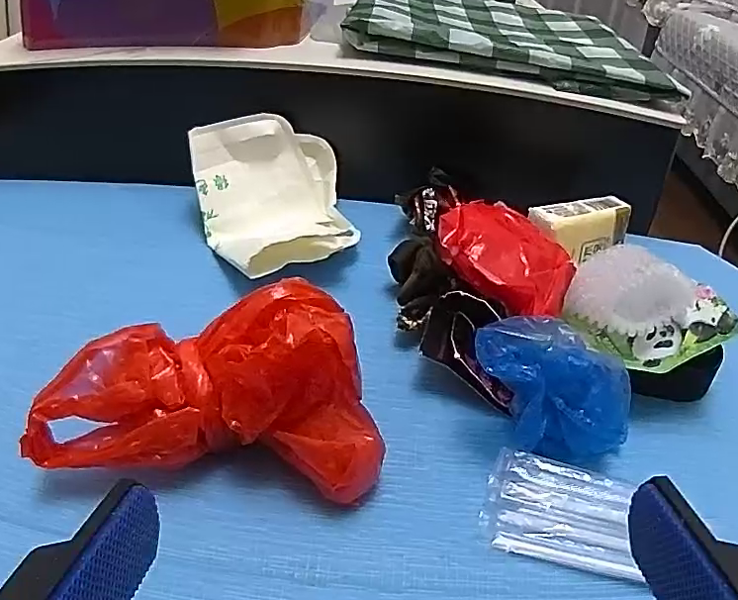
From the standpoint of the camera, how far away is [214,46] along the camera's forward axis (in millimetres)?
418

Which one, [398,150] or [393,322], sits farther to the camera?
[398,150]

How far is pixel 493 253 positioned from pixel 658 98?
223 millimetres

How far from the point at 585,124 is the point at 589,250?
0.10 metres

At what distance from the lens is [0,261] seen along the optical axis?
1.138 feet

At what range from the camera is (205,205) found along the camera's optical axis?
1.265ft

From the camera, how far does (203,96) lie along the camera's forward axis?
0.41 metres

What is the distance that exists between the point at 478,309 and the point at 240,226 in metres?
0.18

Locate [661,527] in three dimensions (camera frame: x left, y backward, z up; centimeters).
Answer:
(-4.9, -9.0, -3.8)

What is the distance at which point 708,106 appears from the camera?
1.22 meters

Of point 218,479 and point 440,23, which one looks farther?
point 440,23

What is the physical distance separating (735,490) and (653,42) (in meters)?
1.70

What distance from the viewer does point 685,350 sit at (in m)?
0.27

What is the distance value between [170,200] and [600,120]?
0.31m

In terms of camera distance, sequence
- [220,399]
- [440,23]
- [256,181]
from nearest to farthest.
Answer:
[220,399], [256,181], [440,23]

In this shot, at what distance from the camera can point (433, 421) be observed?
0.28 metres

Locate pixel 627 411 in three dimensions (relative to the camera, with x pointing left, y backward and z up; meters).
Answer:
(-0.113, -0.247, -0.049)

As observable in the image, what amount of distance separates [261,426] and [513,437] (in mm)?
106

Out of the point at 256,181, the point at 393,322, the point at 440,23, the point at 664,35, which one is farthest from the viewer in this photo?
the point at 664,35

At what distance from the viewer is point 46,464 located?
210 millimetres

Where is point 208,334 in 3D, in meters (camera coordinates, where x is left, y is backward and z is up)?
(0.065, -0.240, -0.014)

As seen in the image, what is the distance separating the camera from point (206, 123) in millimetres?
417
